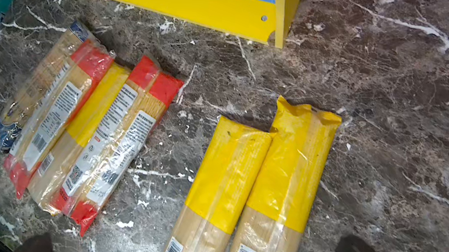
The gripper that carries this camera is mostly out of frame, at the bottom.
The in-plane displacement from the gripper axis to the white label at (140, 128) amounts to 3 in left and 7 in down.
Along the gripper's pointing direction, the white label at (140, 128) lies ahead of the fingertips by 13 in.
